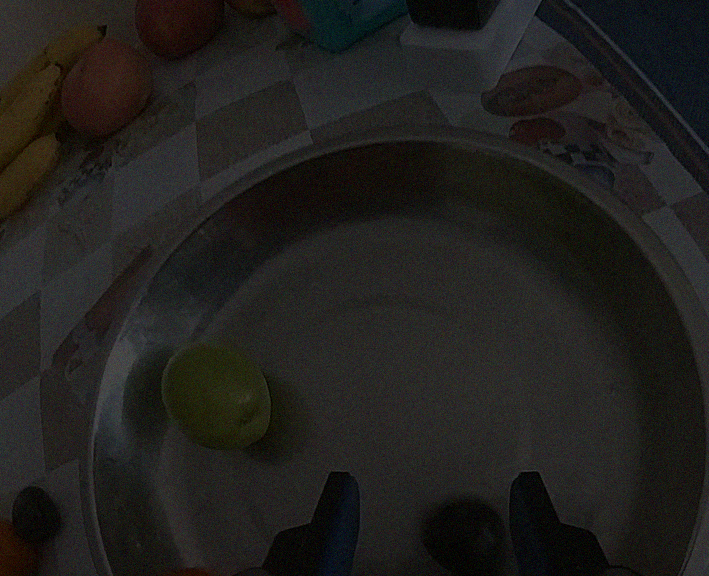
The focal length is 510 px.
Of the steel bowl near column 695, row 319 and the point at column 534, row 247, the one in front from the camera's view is the steel bowl near column 695, row 319.
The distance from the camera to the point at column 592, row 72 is 22.9cm.
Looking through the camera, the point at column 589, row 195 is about 16.0cm away.
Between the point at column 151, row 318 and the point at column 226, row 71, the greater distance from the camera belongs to the point at column 226, row 71.
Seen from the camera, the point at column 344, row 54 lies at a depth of 29.3cm.
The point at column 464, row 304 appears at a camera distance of 19.0cm.
